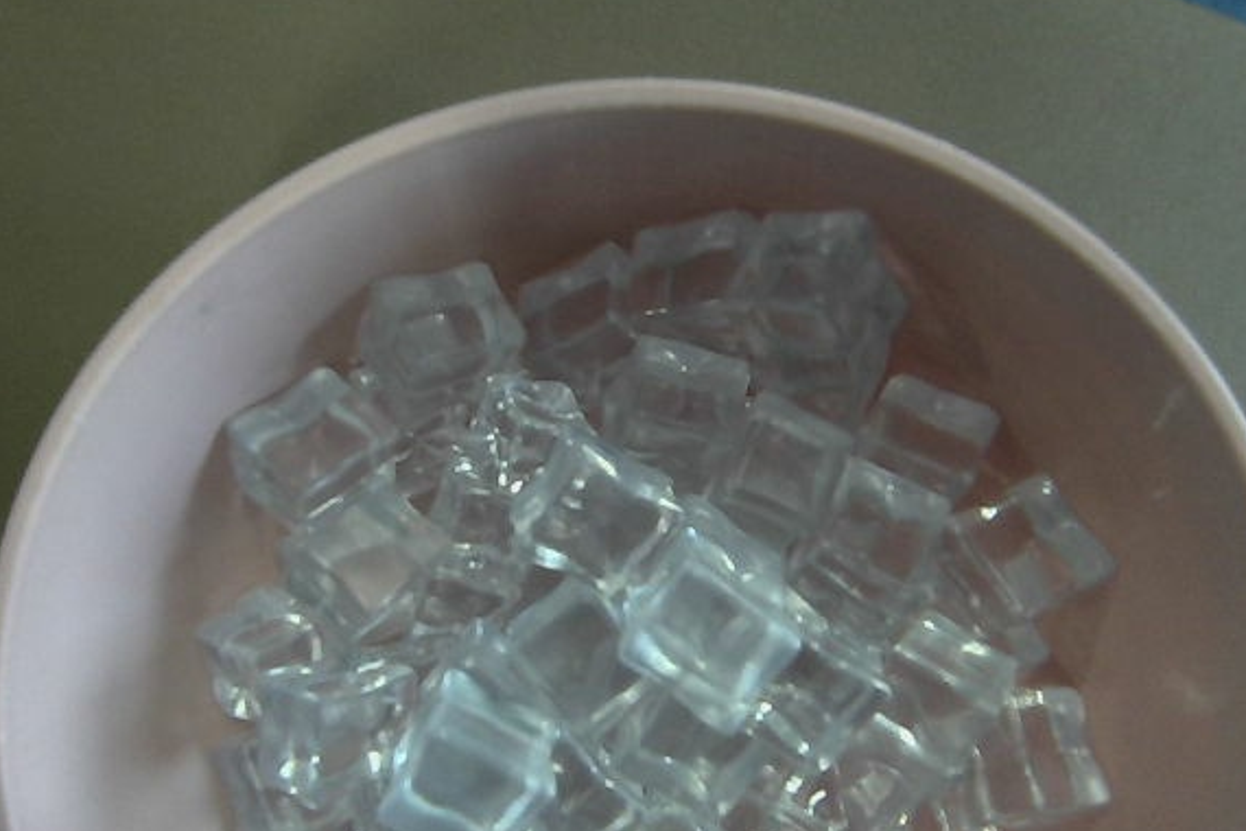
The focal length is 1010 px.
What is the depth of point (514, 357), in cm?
19.3
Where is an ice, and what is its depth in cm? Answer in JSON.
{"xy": [320, 438], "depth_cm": 19.3}
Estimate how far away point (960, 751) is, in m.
0.18
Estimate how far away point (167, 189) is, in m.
0.23
